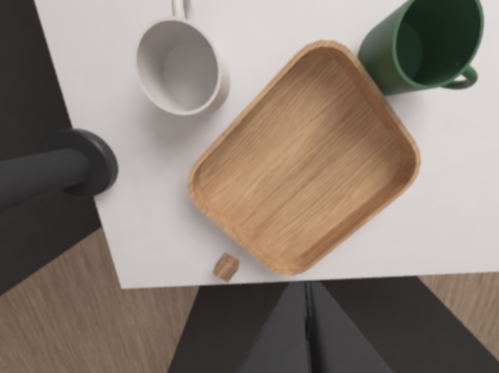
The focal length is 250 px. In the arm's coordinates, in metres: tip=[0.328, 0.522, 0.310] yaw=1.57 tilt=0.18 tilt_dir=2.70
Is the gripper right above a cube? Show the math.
Cube: at (226, 267)
Spot straight below the gripper: (275, 168)
Error right in the image: about -0.074 m
Error up in the image: about -0.148 m
Image right, in the arm's axes = (cos(yaw), sin(yaw)) = (cos(1.57), sin(1.57)) = (0.001, 1.000)
Image up, in the arm's axes = (-sin(yaw), cos(yaw)) = (-1.000, 0.001)
Move = error right * image right + error up * image up = -0.074 * (0.001, 1.000) + (-0.148) * (-1.000, 0.001) = (0.148, -0.074) m
Goal = tip + move = (0.328, 0.522) + (0.148, -0.074) = (0.476, 0.448) m
Length of the move = sqrt(0.148^2 + (-0.074)^2) = 0.165 m
Lined up (within 0.02 m)? 0.165 >= 0.02, so no
